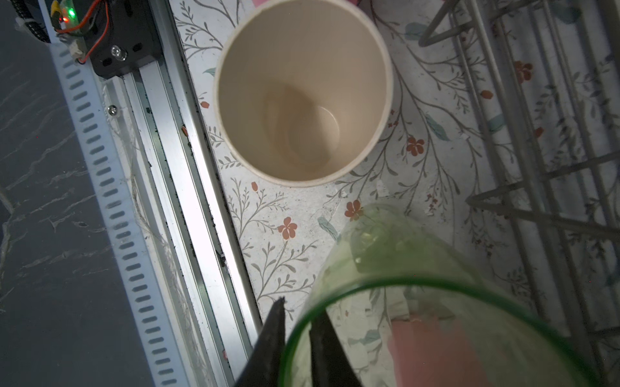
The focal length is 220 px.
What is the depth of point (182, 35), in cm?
20.7
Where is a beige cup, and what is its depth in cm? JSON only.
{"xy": [301, 101], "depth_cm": 18.2}
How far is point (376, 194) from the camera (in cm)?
19.3
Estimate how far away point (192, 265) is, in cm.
22.3
